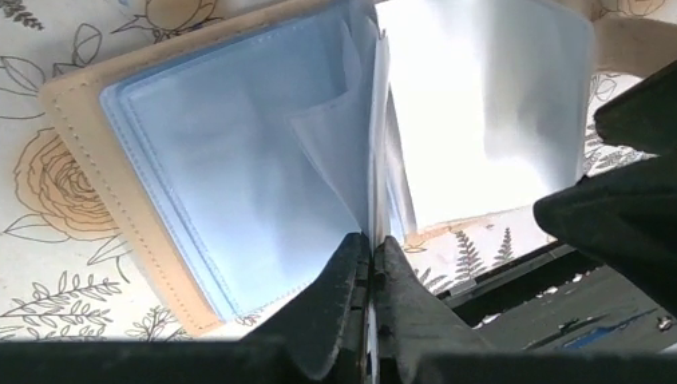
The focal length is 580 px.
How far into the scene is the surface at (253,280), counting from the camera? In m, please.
0.197
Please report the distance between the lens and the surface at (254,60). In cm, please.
15.6
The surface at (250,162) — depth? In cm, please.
17.3
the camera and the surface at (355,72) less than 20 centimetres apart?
Yep.
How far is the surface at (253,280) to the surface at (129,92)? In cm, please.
7.6
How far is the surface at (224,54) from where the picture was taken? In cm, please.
15.3
